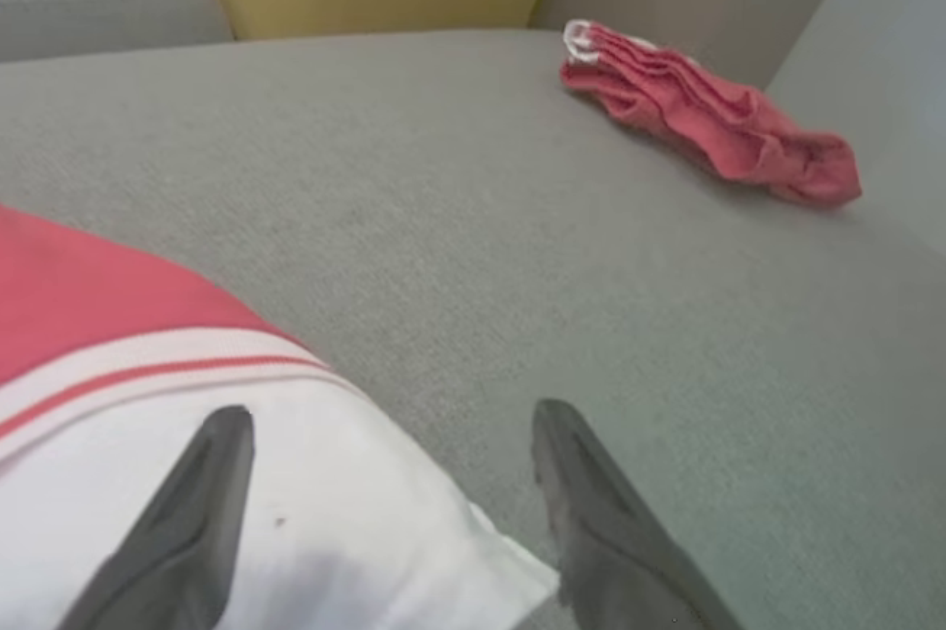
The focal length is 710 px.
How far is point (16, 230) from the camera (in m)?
0.179
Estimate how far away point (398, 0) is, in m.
0.615
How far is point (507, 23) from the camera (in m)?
0.736
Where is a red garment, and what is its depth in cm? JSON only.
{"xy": [714, 116], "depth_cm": 41.1}
